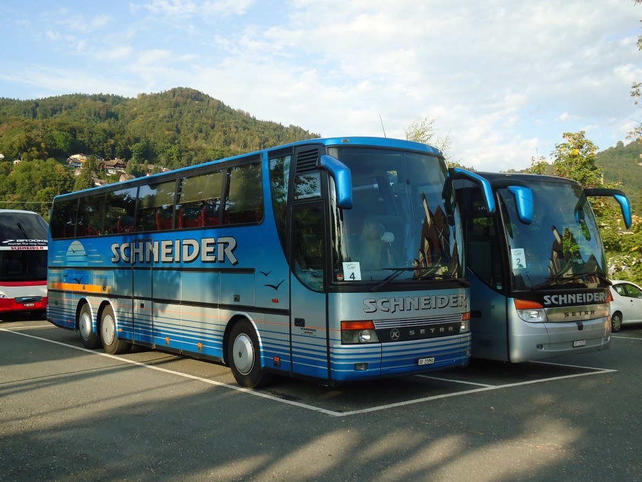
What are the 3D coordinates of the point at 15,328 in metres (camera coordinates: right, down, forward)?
(-9.32, 2.66, 20.06)

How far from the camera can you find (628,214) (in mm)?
10957

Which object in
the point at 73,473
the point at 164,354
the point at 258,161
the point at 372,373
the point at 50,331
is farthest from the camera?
the point at 50,331

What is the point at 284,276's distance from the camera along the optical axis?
881 cm

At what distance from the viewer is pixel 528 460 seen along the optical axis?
19.4 feet

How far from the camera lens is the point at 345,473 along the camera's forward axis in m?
5.59

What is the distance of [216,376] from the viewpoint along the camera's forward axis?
426 inches

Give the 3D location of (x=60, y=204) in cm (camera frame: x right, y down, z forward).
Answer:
(-651, -91, 1643)

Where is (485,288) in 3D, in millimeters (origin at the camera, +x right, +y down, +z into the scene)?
(2579, 747, 10199)

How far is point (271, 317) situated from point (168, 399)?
1.77 metres

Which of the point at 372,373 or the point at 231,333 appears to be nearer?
the point at 372,373

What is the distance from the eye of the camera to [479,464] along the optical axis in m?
5.80

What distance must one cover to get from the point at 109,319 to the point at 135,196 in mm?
2752

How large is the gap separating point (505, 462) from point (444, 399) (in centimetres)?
287

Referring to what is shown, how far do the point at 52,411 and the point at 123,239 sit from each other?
215 inches

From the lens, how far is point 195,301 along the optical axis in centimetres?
1084

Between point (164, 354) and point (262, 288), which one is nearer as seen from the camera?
point (262, 288)

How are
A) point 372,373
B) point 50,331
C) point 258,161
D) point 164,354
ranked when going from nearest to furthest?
1. point 372,373
2. point 258,161
3. point 164,354
4. point 50,331

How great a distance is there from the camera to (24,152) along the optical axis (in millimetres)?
76383

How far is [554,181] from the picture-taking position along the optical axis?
10.7 m

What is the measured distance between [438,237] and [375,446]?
3.20 meters

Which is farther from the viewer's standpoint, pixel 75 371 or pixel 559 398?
pixel 75 371

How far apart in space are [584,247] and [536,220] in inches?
37.8
